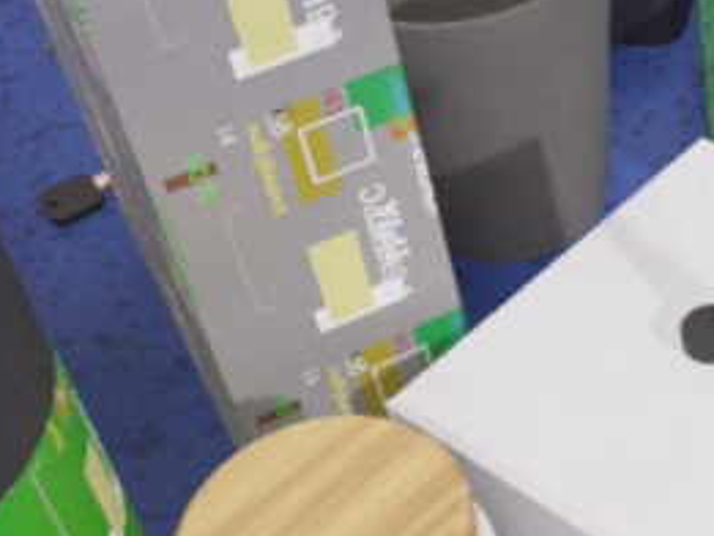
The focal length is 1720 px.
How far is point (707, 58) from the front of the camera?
1.876 ft

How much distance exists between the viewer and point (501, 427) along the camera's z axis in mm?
386

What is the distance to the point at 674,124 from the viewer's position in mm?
593

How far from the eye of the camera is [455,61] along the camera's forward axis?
49.2 centimetres

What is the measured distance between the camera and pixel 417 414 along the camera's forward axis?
1.297ft

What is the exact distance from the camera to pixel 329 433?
368 millimetres

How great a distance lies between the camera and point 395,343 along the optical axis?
413 mm
